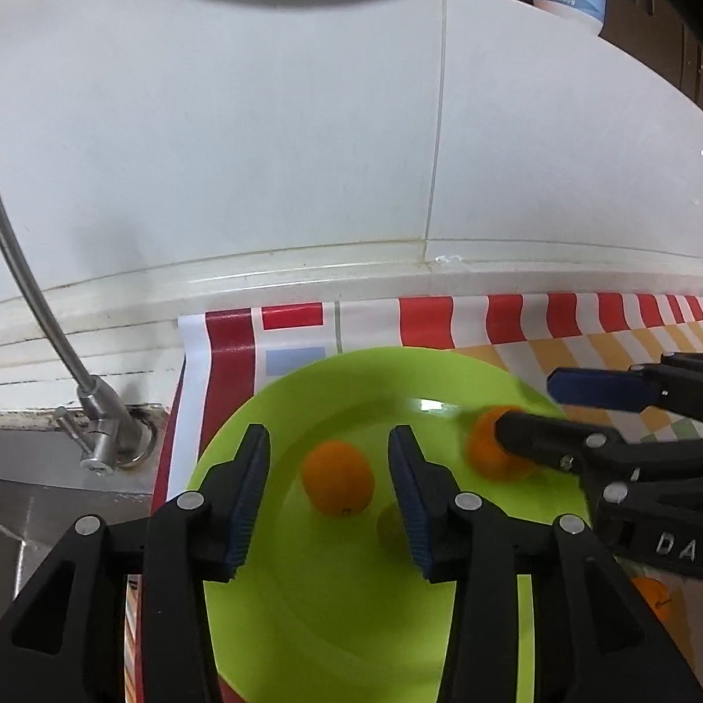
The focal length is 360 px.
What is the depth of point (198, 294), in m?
0.231
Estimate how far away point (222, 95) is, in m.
0.157
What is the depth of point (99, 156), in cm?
16.5
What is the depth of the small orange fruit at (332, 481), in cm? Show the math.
True size ≈ 3.0 cm
Endpoints: (307, 493), (369, 464)
Size in the image = √((369 − 307)² + (493 − 464)²) = 68 px
Distance from the camera = focal length × true size ÷ size in the image = 360 × 3.0 ÷ 68 = 15.9 cm
